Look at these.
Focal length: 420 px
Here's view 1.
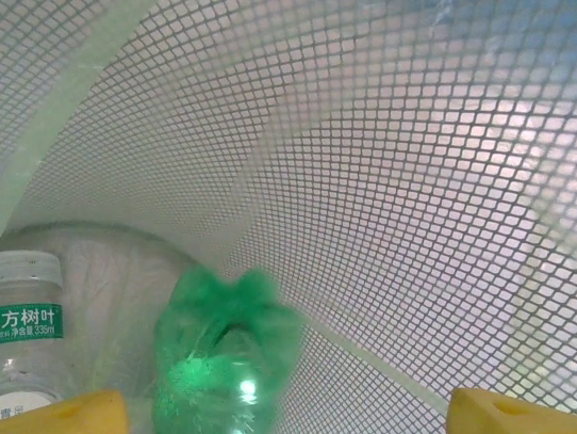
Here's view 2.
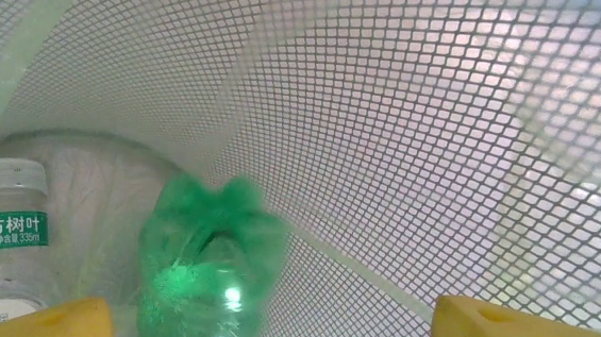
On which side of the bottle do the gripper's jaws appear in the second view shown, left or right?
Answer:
Right.
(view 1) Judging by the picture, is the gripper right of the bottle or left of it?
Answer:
Right.
